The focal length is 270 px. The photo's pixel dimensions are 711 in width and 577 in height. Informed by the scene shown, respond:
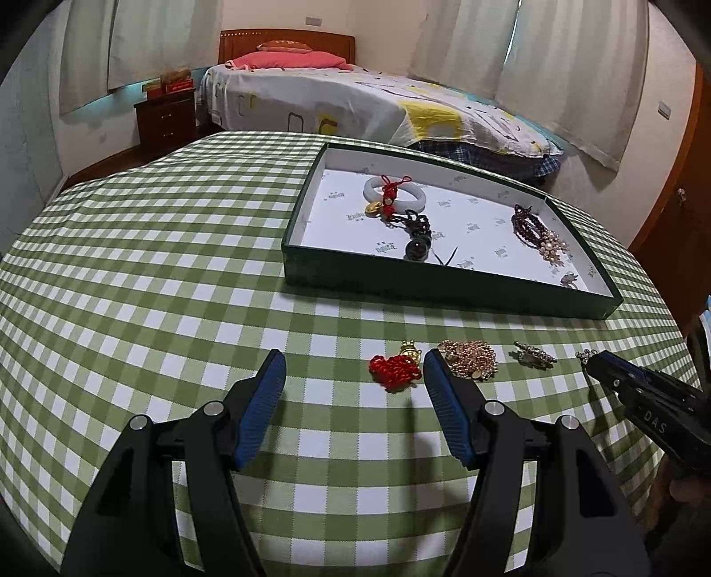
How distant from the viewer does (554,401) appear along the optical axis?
142mm

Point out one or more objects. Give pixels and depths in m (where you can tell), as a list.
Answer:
- green tray [444, 284]: 0.174 m
- wooden door [670, 199]
- gold brooch [470, 357]: 0.153 m
- white bangle [395, 191]
- red knot charm [393, 365]: 0.141 m
- silver leaf brooch [533, 355]: 0.159 m

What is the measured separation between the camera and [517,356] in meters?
0.167

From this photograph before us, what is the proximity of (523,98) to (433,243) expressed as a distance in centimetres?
176.4

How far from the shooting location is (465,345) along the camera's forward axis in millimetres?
160

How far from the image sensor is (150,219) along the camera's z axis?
213 mm

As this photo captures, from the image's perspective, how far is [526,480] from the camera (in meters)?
0.105

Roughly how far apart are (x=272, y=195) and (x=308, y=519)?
270 mm

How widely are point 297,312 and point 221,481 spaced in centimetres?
12.5

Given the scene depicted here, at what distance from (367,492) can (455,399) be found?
0.068m

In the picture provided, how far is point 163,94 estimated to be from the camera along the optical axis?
3.925ft

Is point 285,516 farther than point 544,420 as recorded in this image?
No

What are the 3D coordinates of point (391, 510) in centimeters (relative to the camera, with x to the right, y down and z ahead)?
(1.7, 10.5, 9.6)

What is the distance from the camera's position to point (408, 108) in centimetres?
47.4

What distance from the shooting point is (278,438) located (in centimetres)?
11.4

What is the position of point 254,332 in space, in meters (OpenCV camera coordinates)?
(-0.060, 0.027, 0.154)

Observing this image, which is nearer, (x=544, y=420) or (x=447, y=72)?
(x=544, y=420)

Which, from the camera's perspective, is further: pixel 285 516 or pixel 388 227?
pixel 388 227
